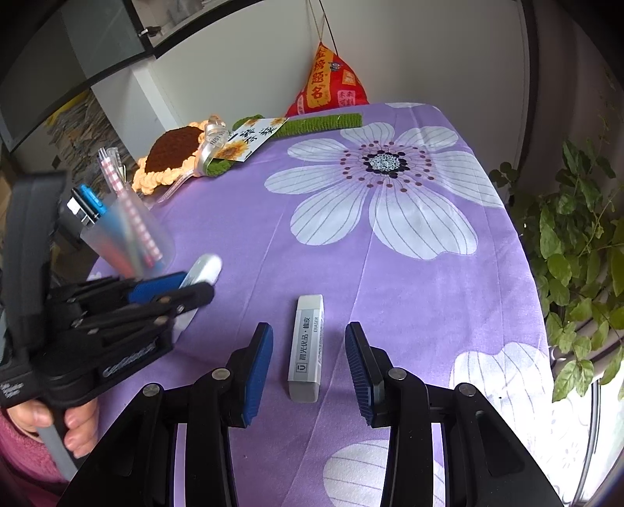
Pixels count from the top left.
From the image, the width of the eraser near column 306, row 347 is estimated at 0.7 in.
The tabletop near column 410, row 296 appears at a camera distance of 5.5 in.
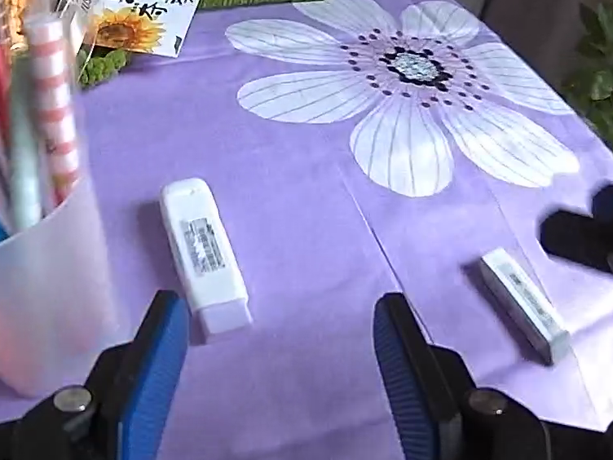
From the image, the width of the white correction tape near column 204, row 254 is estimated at 1.0 in.
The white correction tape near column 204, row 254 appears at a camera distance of 8.1 in.
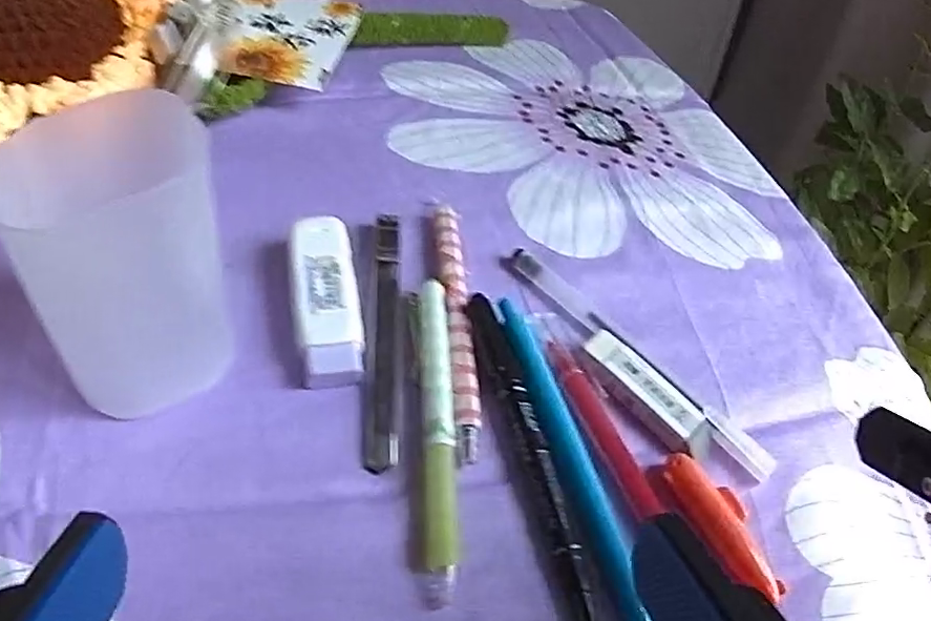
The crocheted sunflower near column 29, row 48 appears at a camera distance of 11.7 in.
